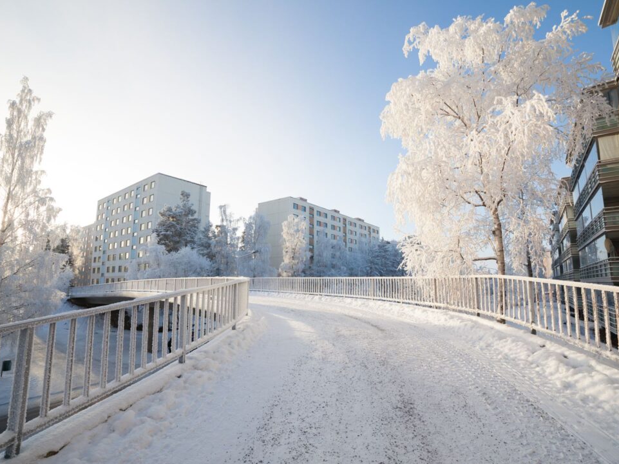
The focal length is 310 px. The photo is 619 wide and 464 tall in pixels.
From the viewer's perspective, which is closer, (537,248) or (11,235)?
(537,248)

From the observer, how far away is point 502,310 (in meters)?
7.55

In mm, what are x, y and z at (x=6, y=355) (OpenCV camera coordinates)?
(-16324, 6721, 18175)

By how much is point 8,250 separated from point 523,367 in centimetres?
2208

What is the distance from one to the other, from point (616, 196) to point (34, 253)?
1268 inches

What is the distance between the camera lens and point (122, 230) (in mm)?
66959

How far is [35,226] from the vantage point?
59.8 feet

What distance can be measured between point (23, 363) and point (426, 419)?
12.3 feet

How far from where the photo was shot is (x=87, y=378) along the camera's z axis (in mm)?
3334

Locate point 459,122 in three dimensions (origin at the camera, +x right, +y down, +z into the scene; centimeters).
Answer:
(516, -374, 1032)

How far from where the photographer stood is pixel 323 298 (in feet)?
55.6

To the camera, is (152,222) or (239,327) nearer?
(239,327)

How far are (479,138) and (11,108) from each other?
25.1 m

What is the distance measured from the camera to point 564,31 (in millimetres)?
8791

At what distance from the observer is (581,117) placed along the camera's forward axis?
870cm

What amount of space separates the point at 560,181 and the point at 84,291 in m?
57.6

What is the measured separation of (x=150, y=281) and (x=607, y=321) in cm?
2935

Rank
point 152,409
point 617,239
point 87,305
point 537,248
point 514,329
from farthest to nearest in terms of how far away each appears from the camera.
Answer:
point 87,305 → point 617,239 → point 537,248 → point 514,329 → point 152,409

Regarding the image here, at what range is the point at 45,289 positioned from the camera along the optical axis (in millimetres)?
17132

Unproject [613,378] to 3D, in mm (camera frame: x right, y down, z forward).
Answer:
(3807, 1825, 3642)

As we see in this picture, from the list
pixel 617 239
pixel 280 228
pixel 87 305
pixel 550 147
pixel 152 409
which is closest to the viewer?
pixel 152 409

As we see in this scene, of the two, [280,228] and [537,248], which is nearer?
[537,248]

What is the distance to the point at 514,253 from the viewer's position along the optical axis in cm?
1119
